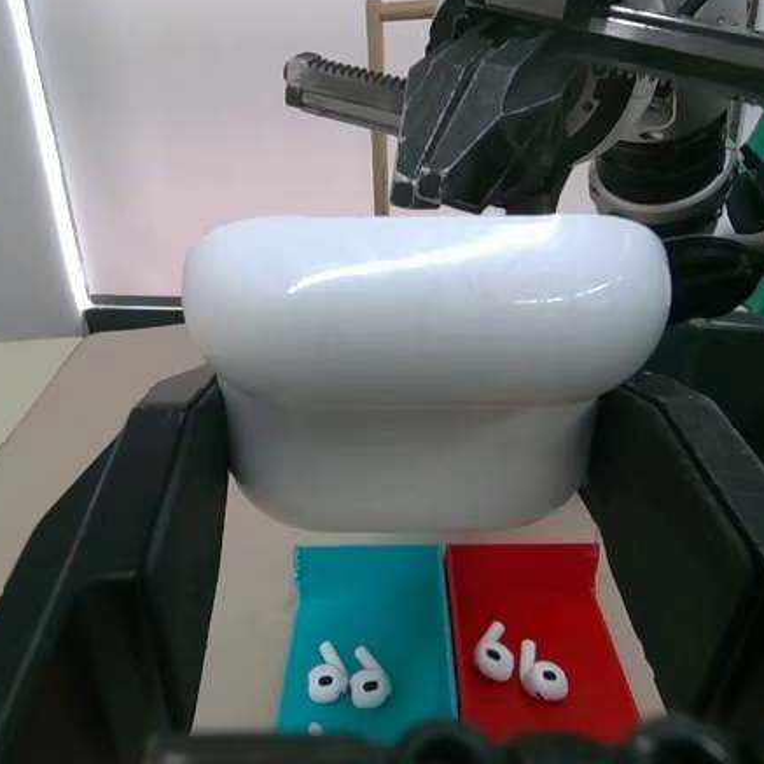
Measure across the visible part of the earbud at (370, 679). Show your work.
True size ≈ 2.2 cm
Opposite edges: (370, 654), (370, 707)
Apparent size = 707 − 654 = 53 px
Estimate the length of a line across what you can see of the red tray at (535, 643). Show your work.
True size ≈ 6.9 cm
Opposite edges: (455, 650), (608, 637)
Apparent size = √((608 − 455)² + (650 − 637)²) = 154 px
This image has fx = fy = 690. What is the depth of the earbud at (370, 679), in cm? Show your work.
Depth = focal length × true size / apparent size = 690 × 2.2 / 53 = 28.6 cm
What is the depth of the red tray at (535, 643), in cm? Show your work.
Depth = focal length × true size / apparent size = 690 × 6.9 / 154 = 30.9 cm
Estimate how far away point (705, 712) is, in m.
0.067
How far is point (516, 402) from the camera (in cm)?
8.0
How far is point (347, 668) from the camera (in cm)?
29.3
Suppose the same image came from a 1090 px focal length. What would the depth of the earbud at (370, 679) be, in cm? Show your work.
Depth = focal length × true size / apparent size = 1090 × 2.2 / 53 = 45.2 cm
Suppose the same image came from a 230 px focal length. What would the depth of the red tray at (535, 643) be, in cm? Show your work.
Depth = focal length × true size / apparent size = 230 × 6.9 / 154 = 10.3 cm
